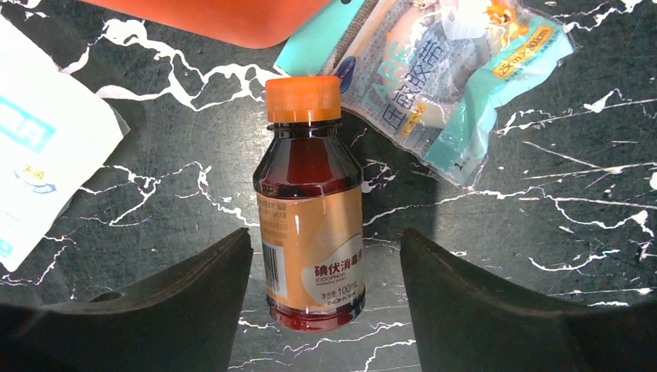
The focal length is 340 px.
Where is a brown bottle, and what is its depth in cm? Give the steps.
Position in the image: (308, 172)
Endpoints: (305, 77), (311, 331)
Apparent size = sqrt((311 - 305)**2 + (331 - 77)**2) = 254 px
Real size ~ 9.8 cm
Depth = focal length * real size / apparent size = 340 * 9.8 / 254 = 13.1 cm
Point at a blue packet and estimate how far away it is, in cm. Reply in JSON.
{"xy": [443, 57], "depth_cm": 13.0}
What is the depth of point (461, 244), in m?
0.17
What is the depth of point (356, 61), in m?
0.14
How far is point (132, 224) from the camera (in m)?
0.18
